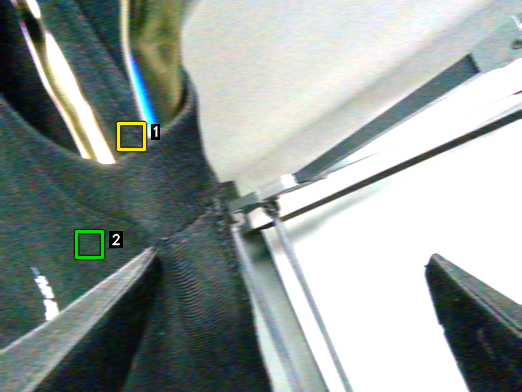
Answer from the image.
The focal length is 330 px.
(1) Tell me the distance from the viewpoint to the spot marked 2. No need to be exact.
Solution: It's 12 centimetres away.
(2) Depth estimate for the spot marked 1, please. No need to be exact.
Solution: Around 10 centimetres.
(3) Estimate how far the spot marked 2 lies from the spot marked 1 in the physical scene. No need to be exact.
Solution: Just about 5 centimetres.
